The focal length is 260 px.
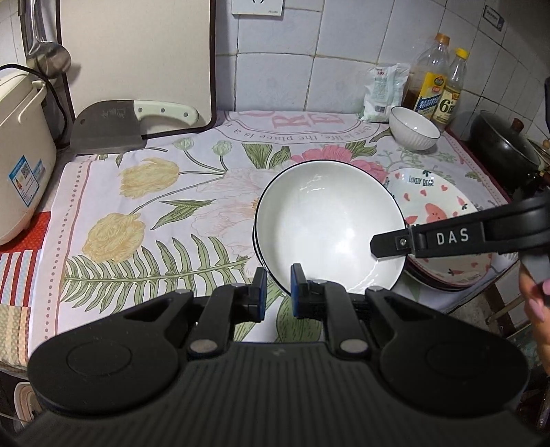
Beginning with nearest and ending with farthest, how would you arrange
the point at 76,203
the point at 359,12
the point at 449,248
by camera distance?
the point at 449,248, the point at 76,203, the point at 359,12

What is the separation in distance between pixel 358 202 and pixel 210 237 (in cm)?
17.9

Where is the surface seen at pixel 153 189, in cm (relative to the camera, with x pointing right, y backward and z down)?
(-17.6, -33.6, -3.2)

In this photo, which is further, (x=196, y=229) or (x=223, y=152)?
(x=223, y=152)

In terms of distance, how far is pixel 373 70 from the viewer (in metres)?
0.439

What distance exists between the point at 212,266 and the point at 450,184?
1.230 ft

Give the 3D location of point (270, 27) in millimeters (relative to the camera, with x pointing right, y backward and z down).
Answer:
(-12, -369, -326)

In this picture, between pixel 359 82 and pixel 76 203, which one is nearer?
pixel 76 203

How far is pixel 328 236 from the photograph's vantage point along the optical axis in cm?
20.5

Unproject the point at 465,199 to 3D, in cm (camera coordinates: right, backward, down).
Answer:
(30.4, -33.2, -2.0)

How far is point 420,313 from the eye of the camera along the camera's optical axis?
0.241ft

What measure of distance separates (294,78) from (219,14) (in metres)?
0.199

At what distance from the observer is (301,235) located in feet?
0.659

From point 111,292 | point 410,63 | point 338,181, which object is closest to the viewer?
point 338,181

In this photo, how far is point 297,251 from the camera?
19.6 centimetres

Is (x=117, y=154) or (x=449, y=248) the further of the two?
(x=117, y=154)

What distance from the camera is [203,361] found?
53 millimetres

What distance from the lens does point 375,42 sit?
42.0cm

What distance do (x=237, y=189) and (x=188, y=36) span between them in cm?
25.9

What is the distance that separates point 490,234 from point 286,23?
1.471 ft

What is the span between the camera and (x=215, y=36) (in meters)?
0.336

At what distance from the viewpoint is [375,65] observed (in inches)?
18.41

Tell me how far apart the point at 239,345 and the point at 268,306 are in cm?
20.3
